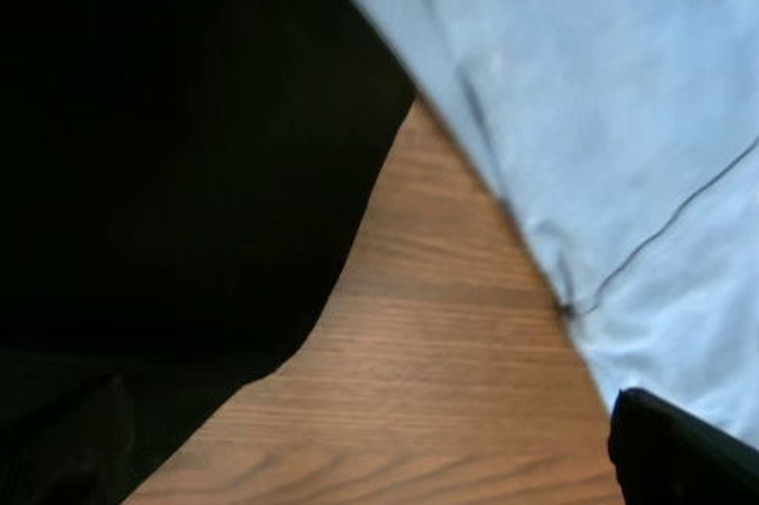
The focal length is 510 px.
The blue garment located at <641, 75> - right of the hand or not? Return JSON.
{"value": true}
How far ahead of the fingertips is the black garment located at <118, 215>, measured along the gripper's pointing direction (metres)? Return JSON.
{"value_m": 0.085}
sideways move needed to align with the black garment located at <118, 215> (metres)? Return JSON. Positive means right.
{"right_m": -0.087}
